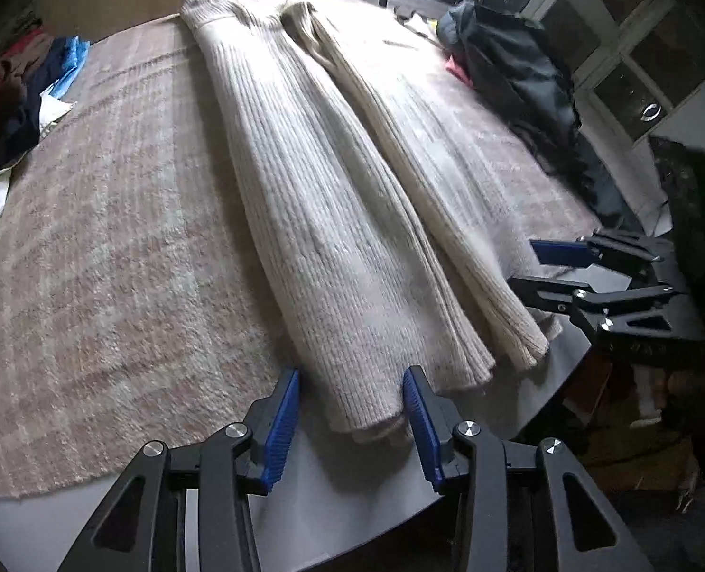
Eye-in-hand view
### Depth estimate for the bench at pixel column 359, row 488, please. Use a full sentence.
The distance between the lens and the bench at pixel column 359, row 488 is 115 millimetres.

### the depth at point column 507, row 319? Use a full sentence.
Point column 507, row 319 has a depth from the camera of 135 millimetres.

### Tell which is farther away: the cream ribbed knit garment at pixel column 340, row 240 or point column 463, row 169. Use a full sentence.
Between the cream ribbed knit garment at pixel column 340, row 240 and point column 463, row 169, the object deeper in the scene is point column 463, row 169.

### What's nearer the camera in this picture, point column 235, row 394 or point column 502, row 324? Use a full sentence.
Between point column 235, row 394 and point column 502, row 324, the one closer to the camera is point column 235, row 394.

